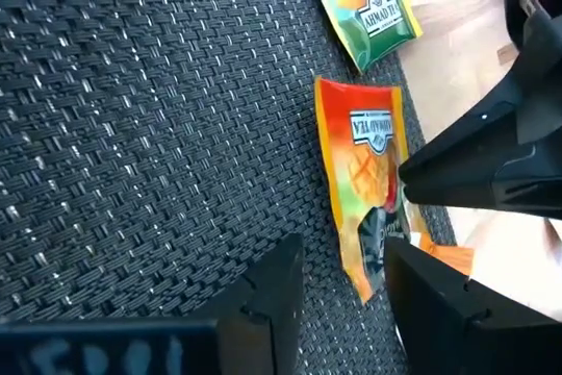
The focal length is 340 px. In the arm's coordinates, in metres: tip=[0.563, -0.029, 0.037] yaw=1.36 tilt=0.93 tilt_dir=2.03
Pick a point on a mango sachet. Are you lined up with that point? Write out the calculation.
Mango sachet: at (363, 173)
Spot straight below the gripper: (325, 249)
Gap right in the image ~ 0.016 m
Gap up in the image ~ 0.029 m
Image right, in the arm's axes = (cos(yaw), sin(yaw)) = (cos(1.36), sin(1.36)) = (0.209, 0.978)
Image up, in the arm's axes = (-sin(yaw), cos(yaw)) = (-0.978, 0.209)
Move = gap right * image right + gap up * image up = 0.016 * (0.209, 0.978) + 0.029 * (-0.978, 0.209) = (-0.025, 0.022) m
New position = tip + move = (0.563, -0.029) + (-0.025, 0.022) = (0.538, -0.007) m
Length of the move = sqrt((-0.025)**2 + 0.022**2) = 0.033 m
Lined up (within 0.02 m)? 0.033 >= 0.02, so no
